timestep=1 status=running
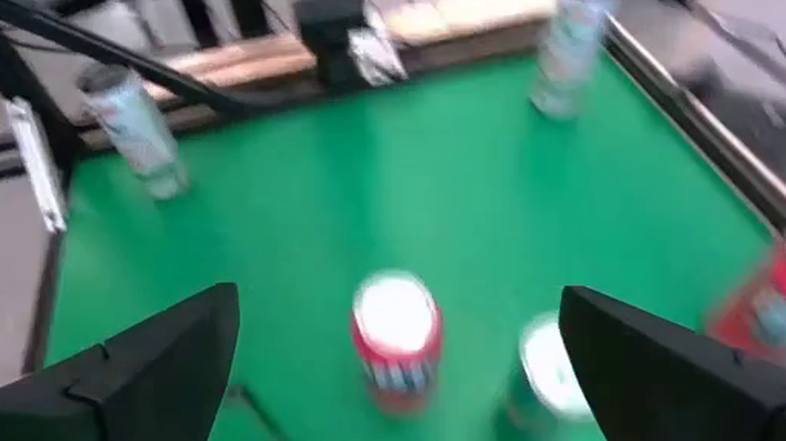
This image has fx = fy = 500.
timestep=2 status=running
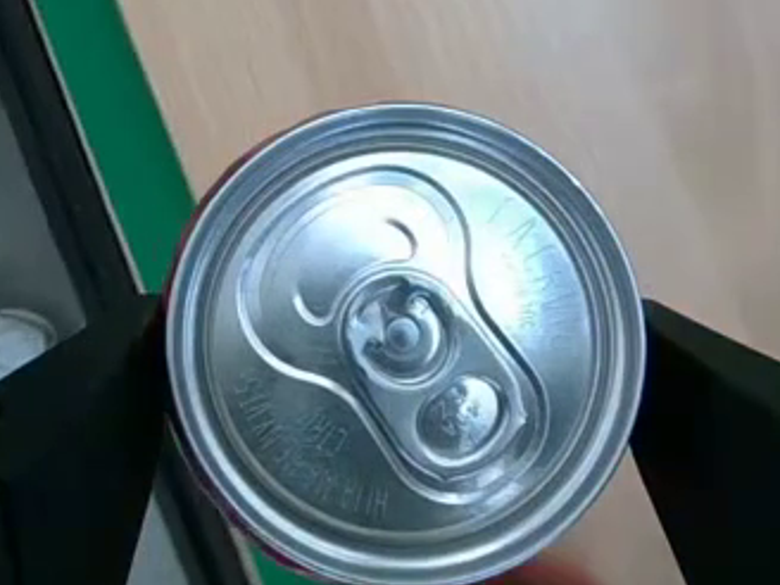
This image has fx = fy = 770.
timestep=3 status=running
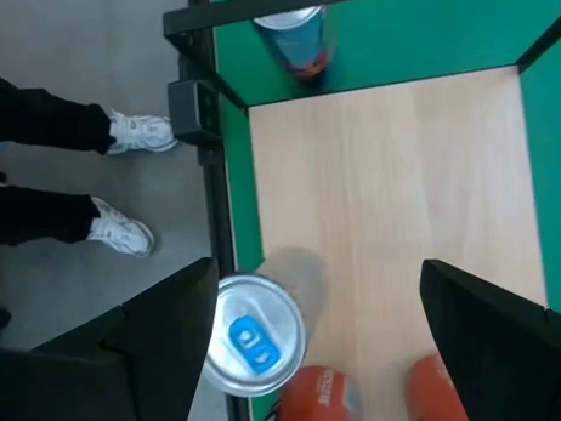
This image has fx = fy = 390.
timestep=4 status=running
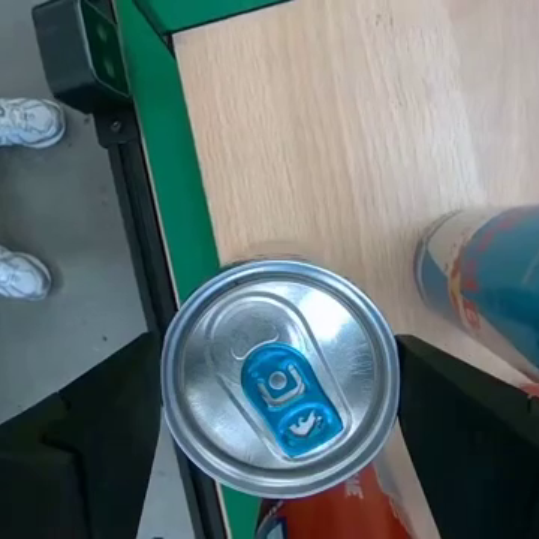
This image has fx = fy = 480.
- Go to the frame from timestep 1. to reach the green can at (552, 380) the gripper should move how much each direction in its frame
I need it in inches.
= 4.1 to the right / 5.2 down / 5.6 forward
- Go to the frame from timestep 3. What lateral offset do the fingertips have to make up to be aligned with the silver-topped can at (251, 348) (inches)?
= 0.9 to the left
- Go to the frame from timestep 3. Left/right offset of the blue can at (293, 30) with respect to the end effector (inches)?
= 0.2 to the left
